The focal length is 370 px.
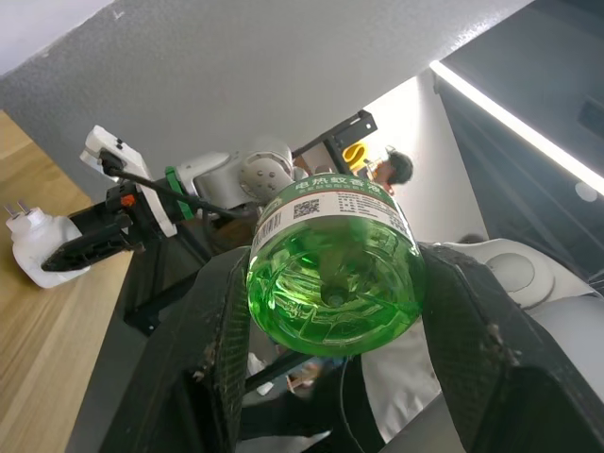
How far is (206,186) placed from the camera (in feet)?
1.185

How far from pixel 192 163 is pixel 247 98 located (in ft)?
1.420

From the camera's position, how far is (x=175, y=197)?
0.342 m

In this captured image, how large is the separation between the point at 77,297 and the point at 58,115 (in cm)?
40.6

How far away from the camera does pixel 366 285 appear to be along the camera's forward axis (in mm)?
90

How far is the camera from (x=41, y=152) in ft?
1.623

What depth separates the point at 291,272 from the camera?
89mm

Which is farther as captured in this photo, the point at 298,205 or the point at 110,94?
the point at 110,94

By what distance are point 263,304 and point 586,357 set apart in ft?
0.750

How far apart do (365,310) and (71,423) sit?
0.339 metres

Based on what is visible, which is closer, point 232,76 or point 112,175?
point 112,175

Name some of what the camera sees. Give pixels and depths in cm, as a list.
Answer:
- bottle (330, 282): 8.9 cm

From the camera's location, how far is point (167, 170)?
356mm

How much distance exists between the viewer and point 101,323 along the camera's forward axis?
1.379ft

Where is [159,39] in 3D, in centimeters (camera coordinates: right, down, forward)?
(-22.8, -30.9, 61.6)

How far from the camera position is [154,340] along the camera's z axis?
63 mm

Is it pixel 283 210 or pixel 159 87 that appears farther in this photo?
pixel 159 87

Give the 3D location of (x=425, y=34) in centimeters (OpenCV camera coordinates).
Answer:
(27.3, -40.8, 79.0)
